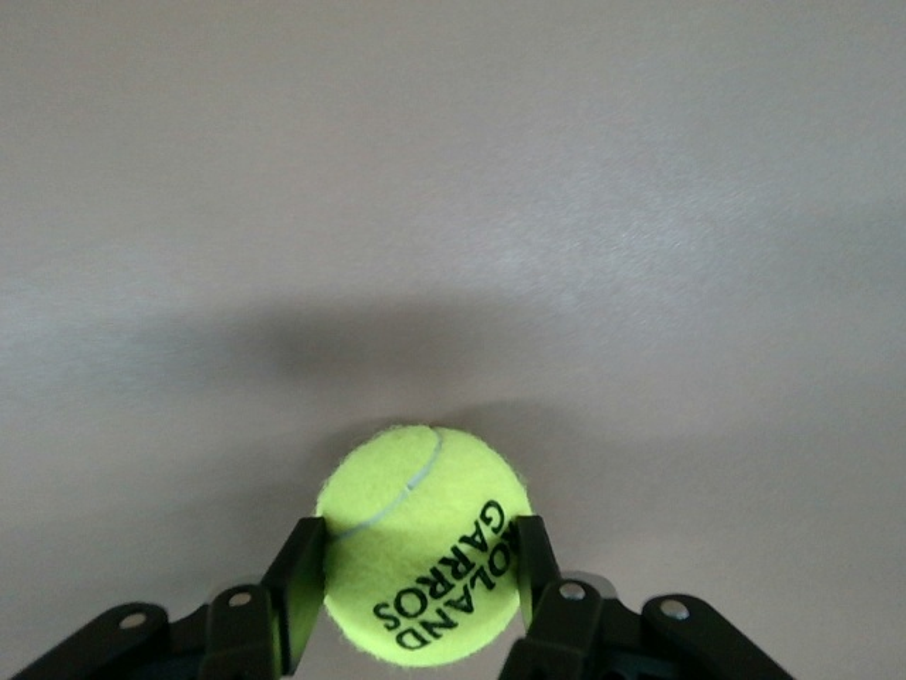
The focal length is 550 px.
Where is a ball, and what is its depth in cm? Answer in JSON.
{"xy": [421, 546], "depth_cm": 13.7}
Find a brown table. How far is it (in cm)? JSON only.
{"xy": [453, 213], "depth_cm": 19.5}
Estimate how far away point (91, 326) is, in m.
0.201
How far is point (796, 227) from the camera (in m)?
0.192
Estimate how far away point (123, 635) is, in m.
0.100
